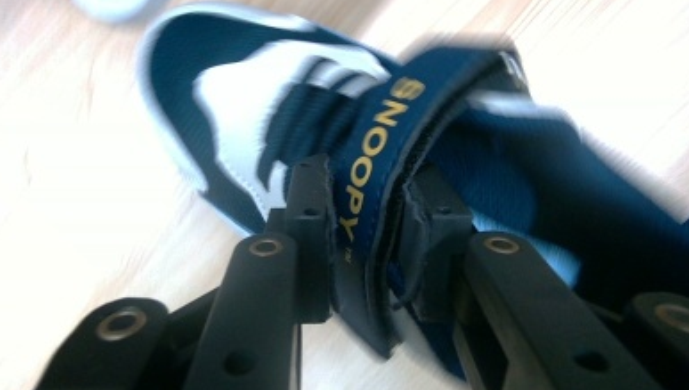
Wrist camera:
What distance separates the spot at pixel <314, 184> from the camera? 10.0 centimeters
What distance separates the spot at pixel <463, 285> from the camera? 8.2 centimeters
What distance separates the spot at pixel <625, 32> from the camera? 17.5 centimeters
What distance separates the spot at pixel <305, 214> from the camera? 8.5 centimeters
What distance separates the spot at pixel <150, 189> from the camera? 18.8 centimeters
